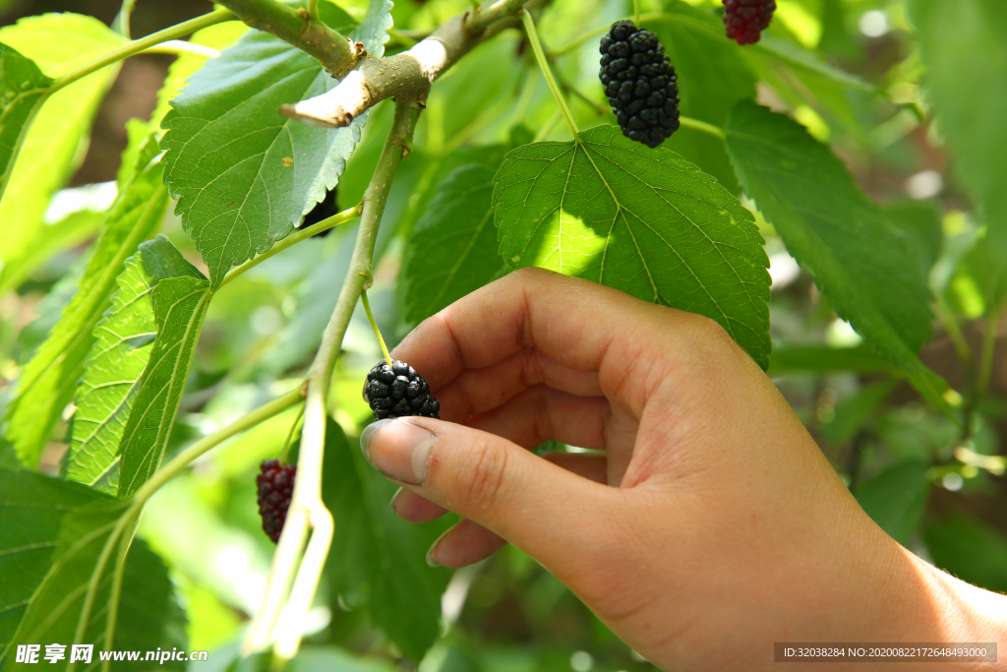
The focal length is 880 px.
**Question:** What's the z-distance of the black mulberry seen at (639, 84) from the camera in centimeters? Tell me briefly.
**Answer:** Approximately 17.6 cm.

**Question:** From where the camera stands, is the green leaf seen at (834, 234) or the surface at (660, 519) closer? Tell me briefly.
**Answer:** Should be the surface at (660, 519).

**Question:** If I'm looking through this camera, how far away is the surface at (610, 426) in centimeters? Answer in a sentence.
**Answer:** That's 21.7 cm.

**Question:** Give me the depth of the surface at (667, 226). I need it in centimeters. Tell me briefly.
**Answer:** 17.8 cm.

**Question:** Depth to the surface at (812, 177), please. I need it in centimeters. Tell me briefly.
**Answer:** Around 21.7 cm.

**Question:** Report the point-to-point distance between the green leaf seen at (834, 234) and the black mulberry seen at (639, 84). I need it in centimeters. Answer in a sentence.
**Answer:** They're about 6.8 cm apart.

